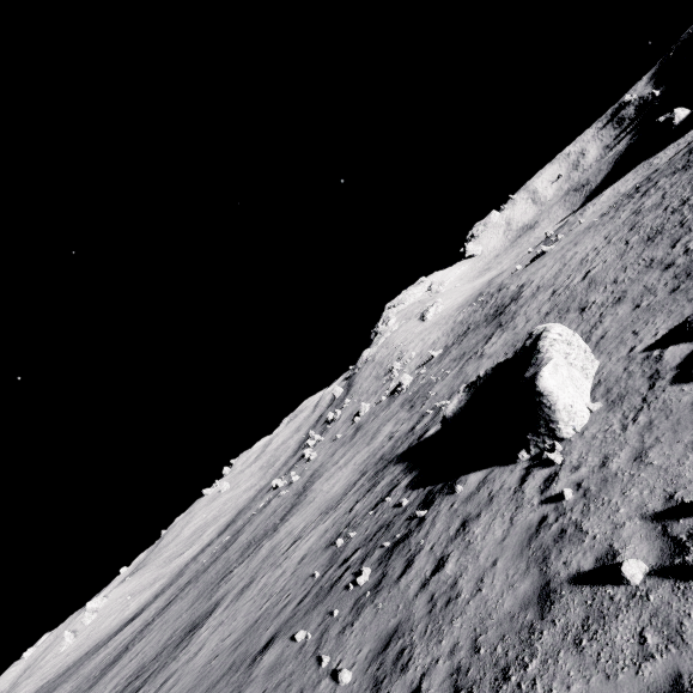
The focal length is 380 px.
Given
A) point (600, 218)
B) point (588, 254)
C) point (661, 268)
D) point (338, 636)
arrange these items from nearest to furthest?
1. point (338, 636)
2. point (661, 268)
3. point (588, 254)
4. point (600, 218)

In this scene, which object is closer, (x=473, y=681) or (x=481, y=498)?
(x=473, y=681)

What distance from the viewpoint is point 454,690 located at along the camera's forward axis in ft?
19.8

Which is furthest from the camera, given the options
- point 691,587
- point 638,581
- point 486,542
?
point 486,542

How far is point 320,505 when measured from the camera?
27.0 metres

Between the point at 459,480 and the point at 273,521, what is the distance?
89.9 feet

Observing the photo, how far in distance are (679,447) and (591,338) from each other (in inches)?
396

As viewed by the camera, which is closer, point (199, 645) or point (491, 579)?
point (491, 579)

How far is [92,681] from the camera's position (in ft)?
102

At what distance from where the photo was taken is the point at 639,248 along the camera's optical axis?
21774 millimetres

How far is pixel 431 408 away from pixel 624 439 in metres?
19.9

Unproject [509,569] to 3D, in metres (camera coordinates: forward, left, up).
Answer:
(7.49, -3.27, -4.47)

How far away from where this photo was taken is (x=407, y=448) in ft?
76.6

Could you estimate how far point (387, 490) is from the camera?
18.5 metres

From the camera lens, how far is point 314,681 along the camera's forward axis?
9.10 m

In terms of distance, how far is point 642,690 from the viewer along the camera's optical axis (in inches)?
166

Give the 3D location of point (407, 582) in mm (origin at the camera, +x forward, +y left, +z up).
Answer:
(9859, -1612, -6216)

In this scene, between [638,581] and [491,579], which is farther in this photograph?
[491,579]

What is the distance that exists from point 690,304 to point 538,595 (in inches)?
420

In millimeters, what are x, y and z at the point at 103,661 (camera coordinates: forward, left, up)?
(35887, 23002, -29924)

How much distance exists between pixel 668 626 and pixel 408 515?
974cm

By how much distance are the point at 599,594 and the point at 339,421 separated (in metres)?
66.9

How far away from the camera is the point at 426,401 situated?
1223 inches
